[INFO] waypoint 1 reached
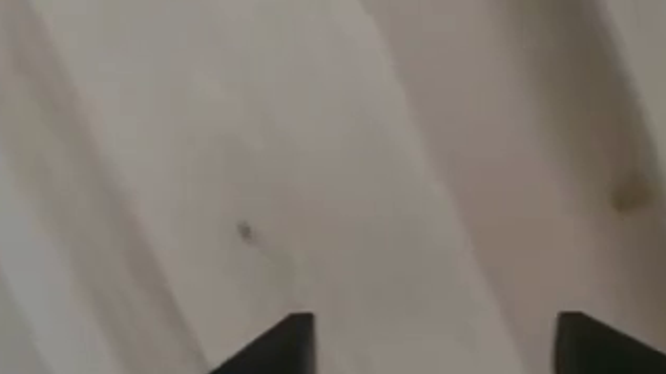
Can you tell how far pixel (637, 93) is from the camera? 17 cm
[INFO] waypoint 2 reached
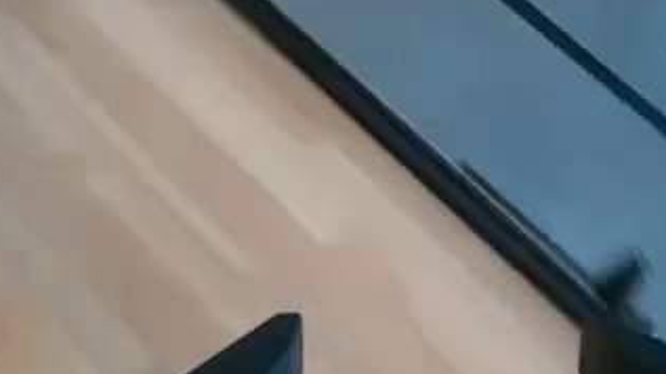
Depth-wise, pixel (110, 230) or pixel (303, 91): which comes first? pixel (110, 230)
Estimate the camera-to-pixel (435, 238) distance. 52 cm
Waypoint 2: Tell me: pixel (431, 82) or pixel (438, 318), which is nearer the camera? pixel (438, 318)
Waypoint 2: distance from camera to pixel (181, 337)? 45 cm
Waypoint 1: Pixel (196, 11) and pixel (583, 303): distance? 15 cm
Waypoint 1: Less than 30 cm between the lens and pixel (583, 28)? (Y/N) Y
